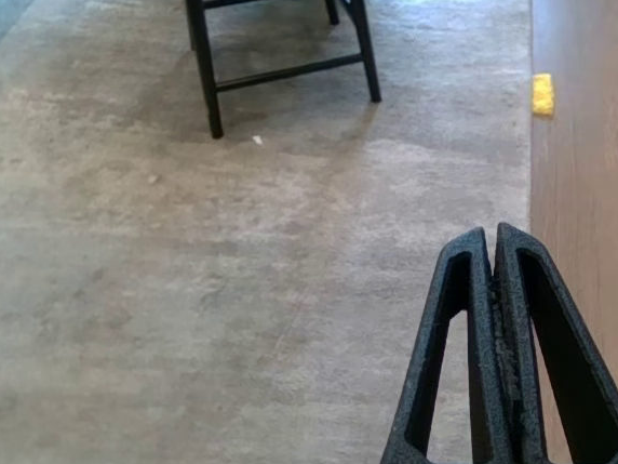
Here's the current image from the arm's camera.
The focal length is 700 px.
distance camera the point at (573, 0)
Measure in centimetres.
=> 202 cm
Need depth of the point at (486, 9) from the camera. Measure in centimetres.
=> 202 cm
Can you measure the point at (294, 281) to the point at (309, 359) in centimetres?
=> 19 cm
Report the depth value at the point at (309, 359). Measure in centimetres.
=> 130 cm
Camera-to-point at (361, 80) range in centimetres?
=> 185 cm
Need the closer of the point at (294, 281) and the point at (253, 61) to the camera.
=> the point at (294, 281)
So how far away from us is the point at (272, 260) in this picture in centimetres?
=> 148 cm
